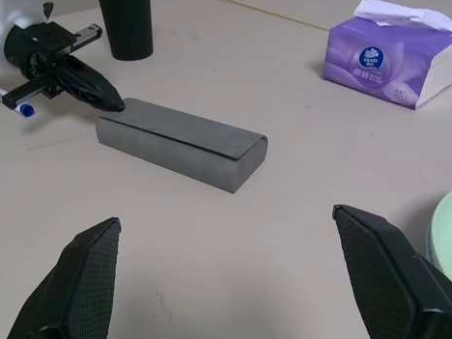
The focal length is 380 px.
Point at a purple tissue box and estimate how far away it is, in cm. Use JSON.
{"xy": [403, 66], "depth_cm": 38.7}
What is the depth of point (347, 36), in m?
0.419
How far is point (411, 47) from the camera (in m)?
0.377
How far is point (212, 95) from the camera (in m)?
0.450
